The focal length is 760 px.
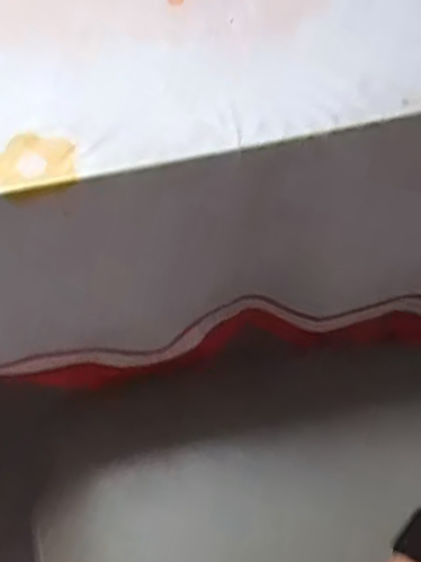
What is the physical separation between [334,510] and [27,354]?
323mm

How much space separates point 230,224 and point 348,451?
0.960ft

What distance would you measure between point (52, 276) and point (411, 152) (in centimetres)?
30.4

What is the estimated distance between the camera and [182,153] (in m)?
0.530

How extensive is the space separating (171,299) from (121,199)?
0.130 m

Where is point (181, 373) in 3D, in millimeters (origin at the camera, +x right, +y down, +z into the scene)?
(-29, 92, 764)

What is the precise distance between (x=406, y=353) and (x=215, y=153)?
0.353m

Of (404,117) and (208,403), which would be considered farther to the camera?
(208,403)

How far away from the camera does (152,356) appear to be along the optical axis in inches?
29.57

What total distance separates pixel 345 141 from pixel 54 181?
0.705ft

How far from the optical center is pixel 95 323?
0.677m

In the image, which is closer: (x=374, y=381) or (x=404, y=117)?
(x=404, y=117)

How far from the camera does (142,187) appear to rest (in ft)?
1.835

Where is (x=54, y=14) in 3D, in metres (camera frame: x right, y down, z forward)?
(-0.129, -0.221, 0.614)

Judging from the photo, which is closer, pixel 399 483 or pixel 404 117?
pixel 404 117

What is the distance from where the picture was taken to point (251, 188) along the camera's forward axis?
0.581 meters

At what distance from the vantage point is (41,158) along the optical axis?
517mm

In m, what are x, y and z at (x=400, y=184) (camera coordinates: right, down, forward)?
(0.154, -0.080, 0.632)

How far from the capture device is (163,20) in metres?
0.610

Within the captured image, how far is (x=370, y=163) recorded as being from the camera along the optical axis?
23.62 inches

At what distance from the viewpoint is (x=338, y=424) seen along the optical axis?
30.53 inches
